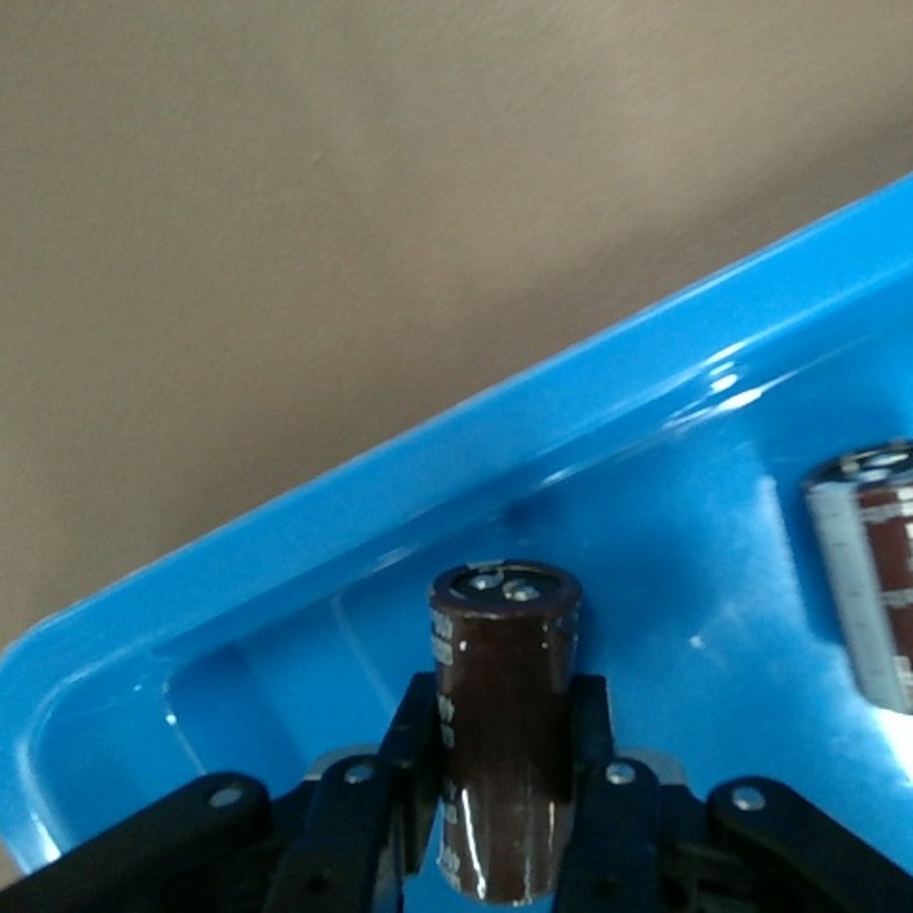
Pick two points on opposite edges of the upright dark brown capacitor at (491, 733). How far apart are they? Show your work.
Real size ≈ 2.4 cm
Edge pixels: (442, 733), (569, 733)
Apparent size = 569 - 442 = 127 px
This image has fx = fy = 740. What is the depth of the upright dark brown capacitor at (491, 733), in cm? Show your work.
Distance = focal length × real size / apparent size = 740 × 2.4 / 127 = 14.0 cm
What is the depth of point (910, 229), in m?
0.117
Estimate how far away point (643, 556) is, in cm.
16.1
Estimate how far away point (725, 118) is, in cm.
14.7
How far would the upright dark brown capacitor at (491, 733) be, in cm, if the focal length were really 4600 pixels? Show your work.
Distance = focal length × real size / apparent size = 4600 × 2.4 / 127 = 86.9 cm
